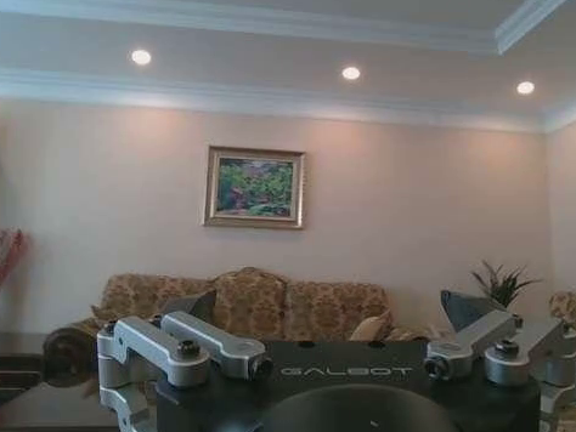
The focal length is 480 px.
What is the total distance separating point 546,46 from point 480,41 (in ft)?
1.40

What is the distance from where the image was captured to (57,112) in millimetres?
3920

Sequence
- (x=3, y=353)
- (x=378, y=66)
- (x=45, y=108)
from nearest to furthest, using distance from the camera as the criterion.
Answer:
(x=3, y=353) < (x=378, y=66) < (x=45, y=108)

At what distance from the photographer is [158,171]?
3.94 m

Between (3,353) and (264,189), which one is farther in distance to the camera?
(264,189)

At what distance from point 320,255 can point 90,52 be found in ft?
7.72

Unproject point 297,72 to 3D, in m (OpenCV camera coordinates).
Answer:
(0.074, -1.132, 3.696)

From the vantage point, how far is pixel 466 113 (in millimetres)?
4244

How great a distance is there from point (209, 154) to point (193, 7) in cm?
128.0

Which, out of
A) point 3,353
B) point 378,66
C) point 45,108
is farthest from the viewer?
point 45,108

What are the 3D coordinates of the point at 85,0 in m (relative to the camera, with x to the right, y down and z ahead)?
(-1.265, -1.351, 2.947)

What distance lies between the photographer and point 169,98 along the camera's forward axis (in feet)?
13.14

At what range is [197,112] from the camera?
403.3 cm

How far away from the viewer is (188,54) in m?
3.46

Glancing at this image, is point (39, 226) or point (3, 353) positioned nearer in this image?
point (3, 353)

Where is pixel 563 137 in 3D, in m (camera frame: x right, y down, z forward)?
(2.440, -0.694, 4.080)

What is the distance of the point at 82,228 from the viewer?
3.83 metres

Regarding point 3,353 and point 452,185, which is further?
point 452,185

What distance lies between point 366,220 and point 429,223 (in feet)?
1.84

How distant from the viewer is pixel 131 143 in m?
3.95

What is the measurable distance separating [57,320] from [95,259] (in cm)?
52.4

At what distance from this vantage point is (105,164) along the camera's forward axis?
3908 millimetres

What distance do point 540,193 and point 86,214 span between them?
3914 millimetres
